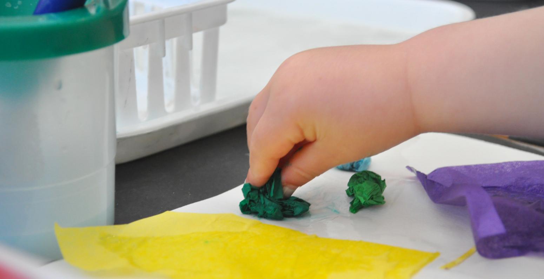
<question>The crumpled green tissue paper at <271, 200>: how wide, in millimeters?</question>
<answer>30 mm</answer>
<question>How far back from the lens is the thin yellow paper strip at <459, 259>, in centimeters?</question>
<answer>33.1 cm</answer>
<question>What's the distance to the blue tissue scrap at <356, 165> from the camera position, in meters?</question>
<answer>0.404 m</answer>
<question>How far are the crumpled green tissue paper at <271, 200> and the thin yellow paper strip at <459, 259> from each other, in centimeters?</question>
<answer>8.5 cm</answer>
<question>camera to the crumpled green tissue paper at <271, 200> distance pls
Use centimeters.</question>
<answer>36.1 cm</answer>
